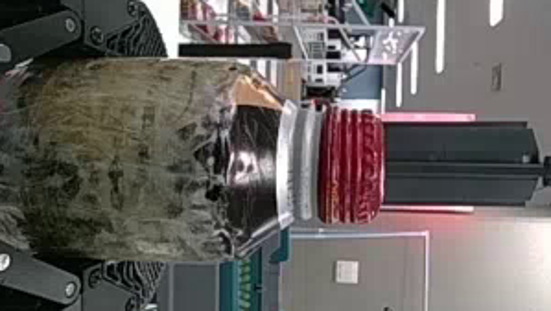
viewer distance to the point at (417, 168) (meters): 1.45
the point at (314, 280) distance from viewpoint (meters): 2.29
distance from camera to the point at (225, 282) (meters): 0.30
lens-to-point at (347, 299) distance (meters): 2.26
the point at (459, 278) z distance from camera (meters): 2.14
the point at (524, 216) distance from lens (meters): 2.16
